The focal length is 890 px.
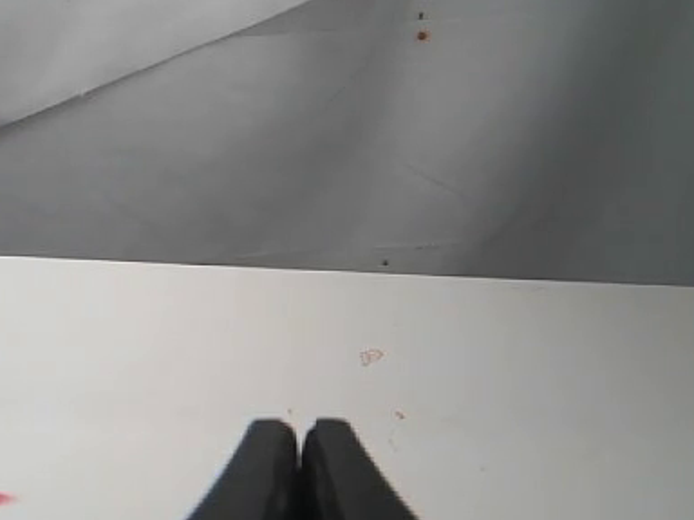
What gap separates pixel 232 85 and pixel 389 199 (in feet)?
0.672

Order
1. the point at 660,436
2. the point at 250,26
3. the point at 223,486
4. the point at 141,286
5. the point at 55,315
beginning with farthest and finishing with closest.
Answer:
the point at 250,26 → the point at 141,286 → the point at 55,315 → the point at 660,436 → the point at 223,486

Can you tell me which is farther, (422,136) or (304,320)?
(422,136)

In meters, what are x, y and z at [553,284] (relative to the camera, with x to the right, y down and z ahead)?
(0.159, 0.019, 0.702)

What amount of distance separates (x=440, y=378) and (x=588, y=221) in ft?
1.558

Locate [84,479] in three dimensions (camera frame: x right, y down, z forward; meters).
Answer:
(-0.133, 0.111, 0.441)

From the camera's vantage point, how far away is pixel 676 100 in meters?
0.924

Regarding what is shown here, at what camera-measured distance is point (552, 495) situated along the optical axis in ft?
1.515

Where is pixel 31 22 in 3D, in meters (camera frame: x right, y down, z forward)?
(-0.306, -0.230, 0.855)

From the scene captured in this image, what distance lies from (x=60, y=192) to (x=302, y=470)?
89.3 cm

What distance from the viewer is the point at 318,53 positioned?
888 millimetres

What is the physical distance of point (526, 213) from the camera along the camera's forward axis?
96.9cm

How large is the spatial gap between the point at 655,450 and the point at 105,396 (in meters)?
0.312

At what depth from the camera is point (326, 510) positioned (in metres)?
0.090

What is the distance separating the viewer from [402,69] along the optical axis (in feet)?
2.953

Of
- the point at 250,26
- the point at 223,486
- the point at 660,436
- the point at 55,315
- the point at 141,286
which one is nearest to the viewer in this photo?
the point at 223,486

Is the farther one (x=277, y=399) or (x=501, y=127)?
(x=501, y=127)

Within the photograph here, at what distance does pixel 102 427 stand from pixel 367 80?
1.717ft

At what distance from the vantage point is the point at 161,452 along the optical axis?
0.466 meters

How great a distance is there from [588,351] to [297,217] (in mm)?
428

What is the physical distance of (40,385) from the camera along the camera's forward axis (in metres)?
0.517

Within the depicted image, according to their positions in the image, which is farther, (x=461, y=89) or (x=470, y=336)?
(x=461, y=89)

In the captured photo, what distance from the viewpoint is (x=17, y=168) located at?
0.919 m
